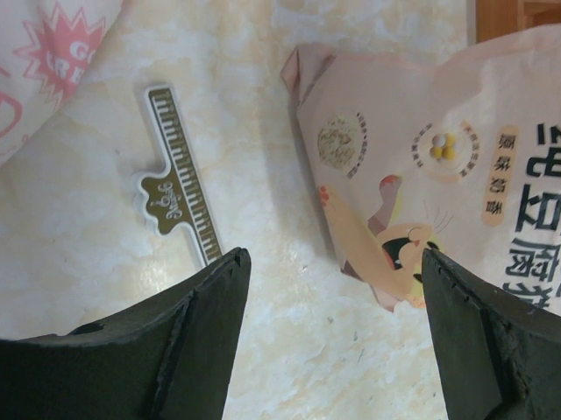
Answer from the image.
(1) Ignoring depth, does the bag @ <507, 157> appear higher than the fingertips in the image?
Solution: yes
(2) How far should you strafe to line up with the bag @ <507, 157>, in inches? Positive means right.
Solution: +3.7
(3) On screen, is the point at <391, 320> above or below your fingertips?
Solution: below
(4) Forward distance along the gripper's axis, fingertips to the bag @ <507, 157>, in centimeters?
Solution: 7.1
